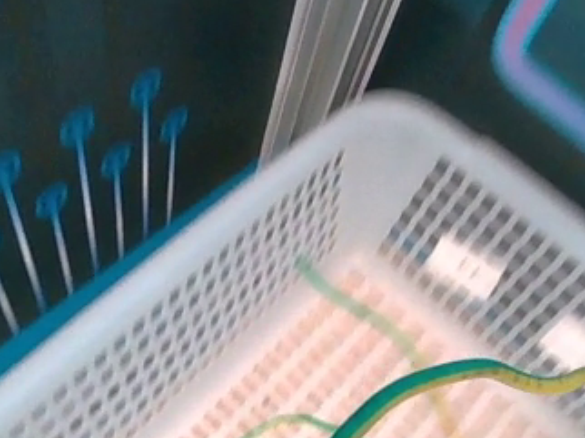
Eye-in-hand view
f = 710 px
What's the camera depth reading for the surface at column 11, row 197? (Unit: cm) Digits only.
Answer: 30.1
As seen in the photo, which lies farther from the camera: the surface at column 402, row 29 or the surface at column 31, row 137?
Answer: surface at column 402, row 29
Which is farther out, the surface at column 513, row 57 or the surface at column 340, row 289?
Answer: surface at column 340, row 289
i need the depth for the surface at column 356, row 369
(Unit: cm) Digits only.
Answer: 39.7
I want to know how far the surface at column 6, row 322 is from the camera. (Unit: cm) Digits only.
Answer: 36.7
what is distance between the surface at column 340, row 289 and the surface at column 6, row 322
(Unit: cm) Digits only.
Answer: 18.7
